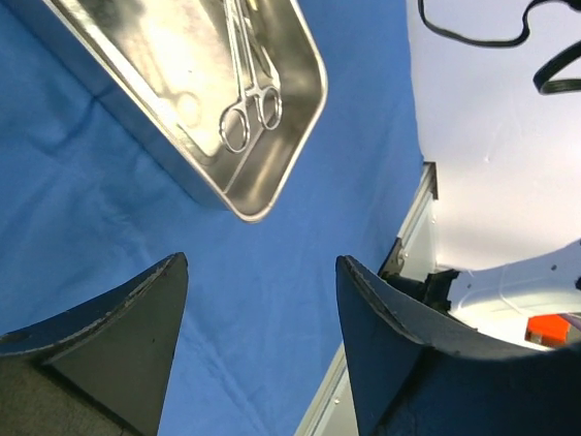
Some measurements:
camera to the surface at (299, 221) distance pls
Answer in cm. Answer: 43cm
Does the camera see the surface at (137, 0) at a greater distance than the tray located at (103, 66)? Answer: Yes
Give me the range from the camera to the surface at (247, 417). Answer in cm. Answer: 40cm
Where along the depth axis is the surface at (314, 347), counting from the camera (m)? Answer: 0.49m
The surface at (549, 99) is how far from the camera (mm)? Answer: 640mm
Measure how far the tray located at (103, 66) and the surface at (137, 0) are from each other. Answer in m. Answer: 0.08m
